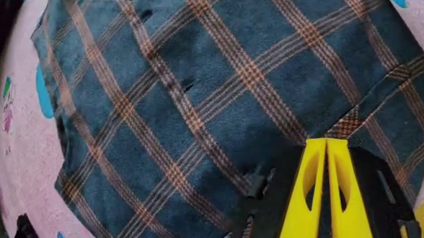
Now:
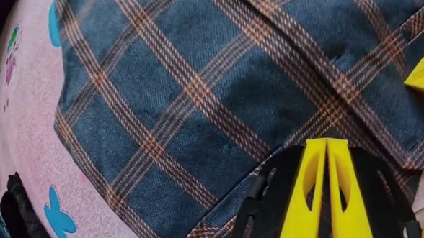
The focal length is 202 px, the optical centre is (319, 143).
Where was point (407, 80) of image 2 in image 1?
hidden
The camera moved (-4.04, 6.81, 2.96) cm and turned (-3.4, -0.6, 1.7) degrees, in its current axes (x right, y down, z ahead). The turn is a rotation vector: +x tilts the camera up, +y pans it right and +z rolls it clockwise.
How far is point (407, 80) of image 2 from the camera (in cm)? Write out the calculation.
In image 1: hidden, so can't triangulate
Estimated depth ≈ 16.7 cm
